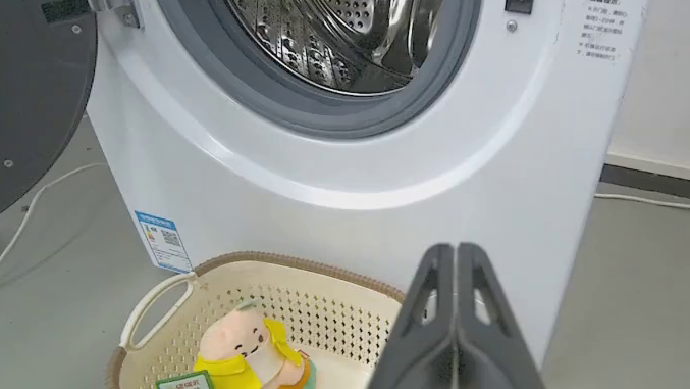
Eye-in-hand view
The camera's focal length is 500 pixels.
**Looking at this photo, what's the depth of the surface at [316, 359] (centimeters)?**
68.6 cm.

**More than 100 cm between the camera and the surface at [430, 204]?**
No.

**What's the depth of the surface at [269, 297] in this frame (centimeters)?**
67.9 cm.

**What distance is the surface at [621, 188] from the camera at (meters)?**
0.958 m.

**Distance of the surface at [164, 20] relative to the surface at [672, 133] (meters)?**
0.855 m.

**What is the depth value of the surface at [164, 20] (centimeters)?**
57.5 cm.

